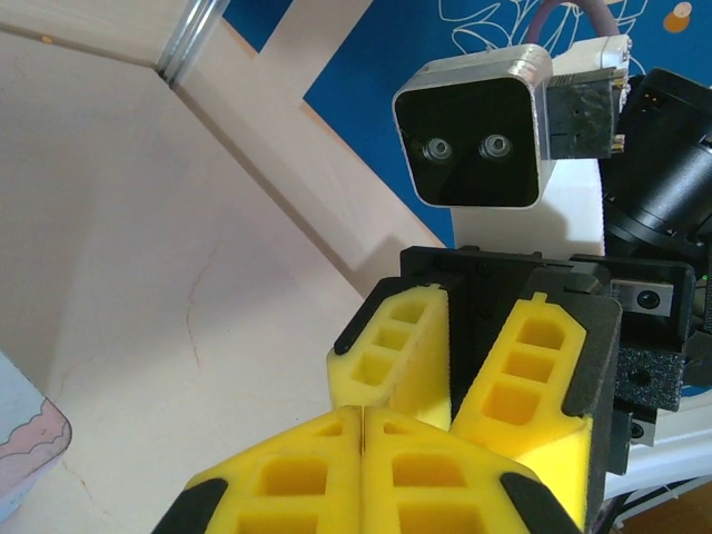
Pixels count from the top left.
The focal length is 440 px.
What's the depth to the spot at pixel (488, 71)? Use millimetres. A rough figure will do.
Roughly 120 millimeters.

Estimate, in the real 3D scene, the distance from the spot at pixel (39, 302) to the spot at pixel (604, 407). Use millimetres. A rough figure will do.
I'd say 373 millimeters.

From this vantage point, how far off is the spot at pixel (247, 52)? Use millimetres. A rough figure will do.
Close to 741 millimeters.

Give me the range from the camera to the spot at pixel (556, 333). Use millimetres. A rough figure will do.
Roughly 113 millimeters from the viewpoint.

